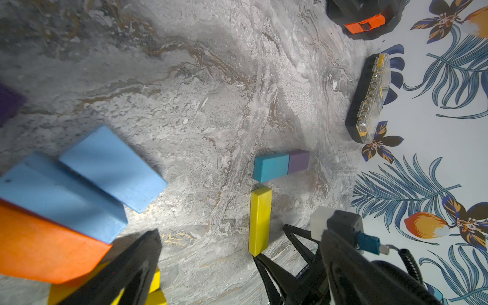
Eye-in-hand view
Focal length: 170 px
1. What is the distance that the fingertips are from the orange block @ 47,245? Tell me briefly.
11.0 centimeters.
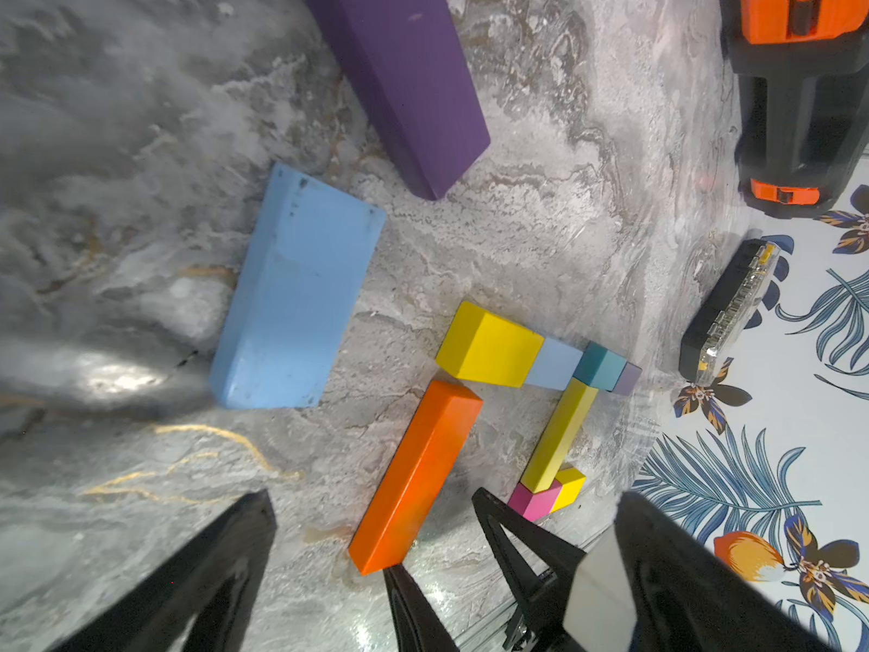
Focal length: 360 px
2. What is the distance that the fingertips are from the long yellow block @ 559,435? Tell me briefly.
20.7 centimeters.
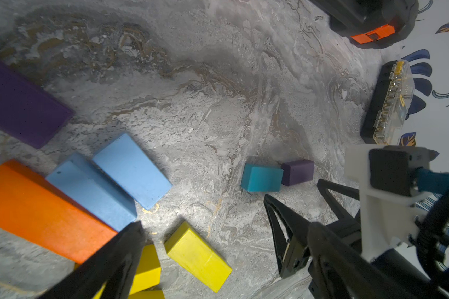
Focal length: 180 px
3. What is the distance that the fingertips are from the orange block @ 33,211? Tell me briefly.
12.4 centimeters.
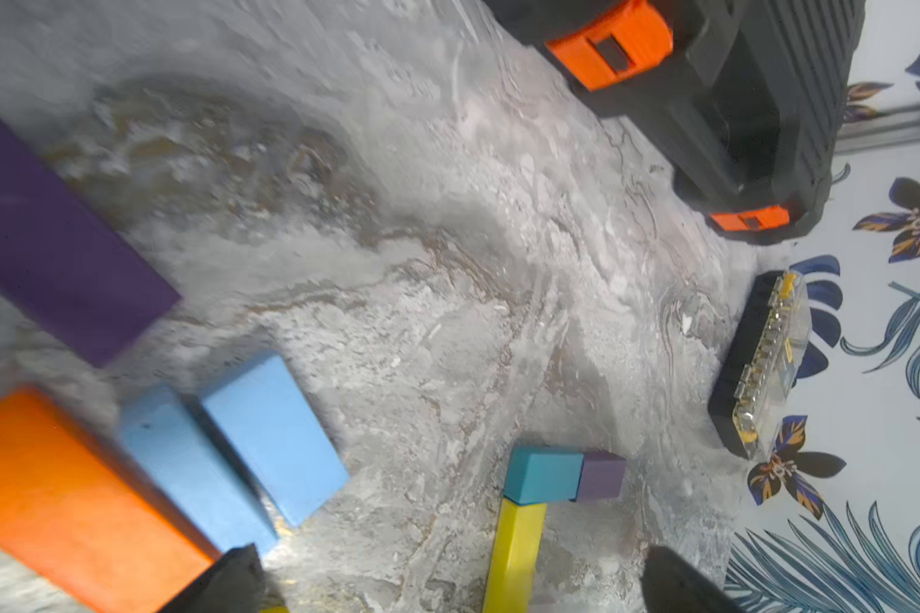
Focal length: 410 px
4. What is the distance that the fingertips are from the close purple block @ 25,233? Tell me briefly.
13.3 centimeters.
